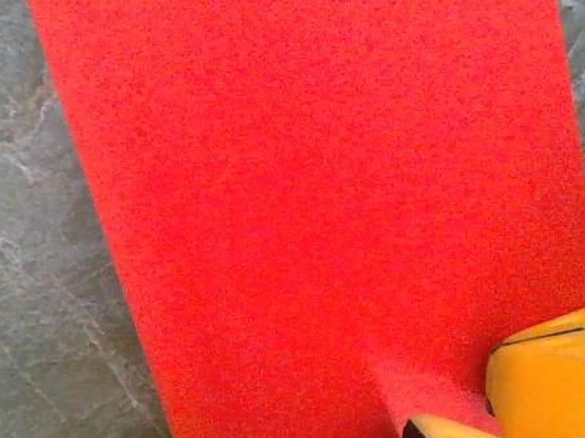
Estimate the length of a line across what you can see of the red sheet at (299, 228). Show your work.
Actual size ≈ 8.8 cm
Edges: (114, 262), (583, 177)
Apparent size = sqrt((583 - 114)^2 + (262 - 177)^2) = 477 px
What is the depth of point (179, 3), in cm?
7.8
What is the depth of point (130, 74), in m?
0.078
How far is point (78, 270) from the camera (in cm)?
8.2
